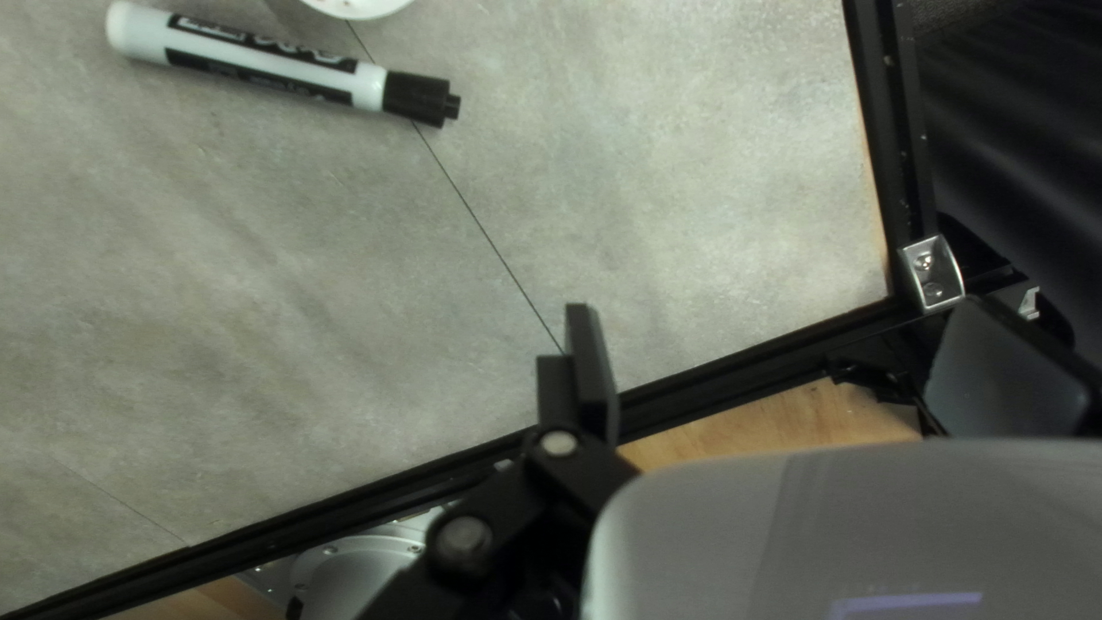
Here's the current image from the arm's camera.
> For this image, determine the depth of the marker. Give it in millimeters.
around 199mm
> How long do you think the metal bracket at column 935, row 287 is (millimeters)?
around 33mm
